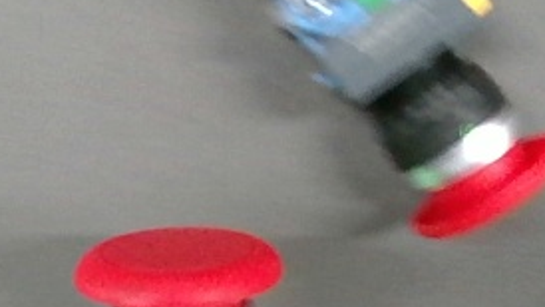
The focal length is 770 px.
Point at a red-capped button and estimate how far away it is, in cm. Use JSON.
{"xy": [180, 278], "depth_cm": 13.7}
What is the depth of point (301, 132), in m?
0.20
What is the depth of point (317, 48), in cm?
16.6
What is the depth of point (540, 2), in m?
0.19
